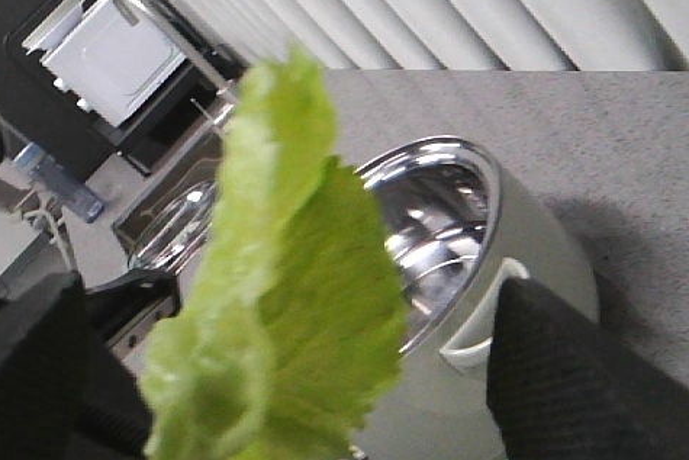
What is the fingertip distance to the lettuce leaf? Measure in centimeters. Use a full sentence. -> From the fingertips, the distance to the lettuce leaf comes to 1.5 centimetres.
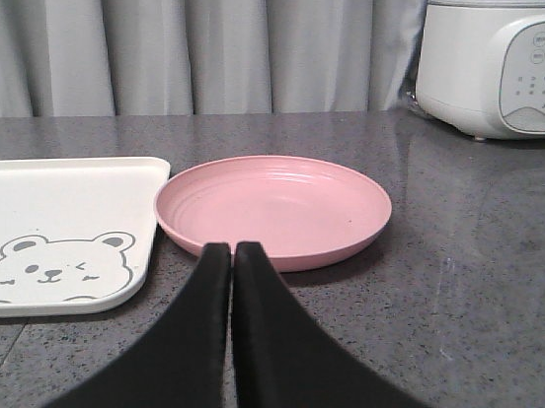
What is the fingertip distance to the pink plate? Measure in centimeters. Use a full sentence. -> From the fingertips, the distance to the pink plate comes to 32.8 centimetres.
